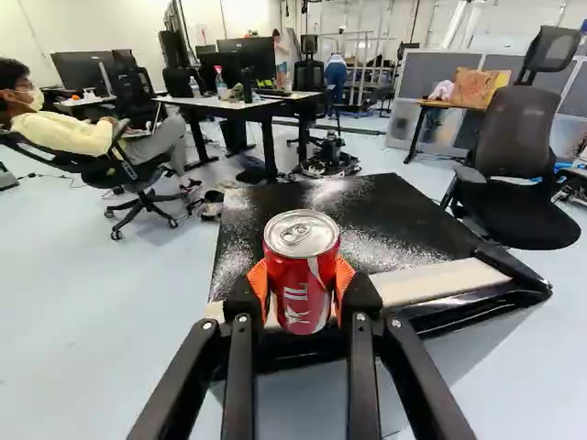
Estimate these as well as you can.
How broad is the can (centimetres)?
5.1
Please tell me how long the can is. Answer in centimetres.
11.4
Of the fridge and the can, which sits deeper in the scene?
fridge
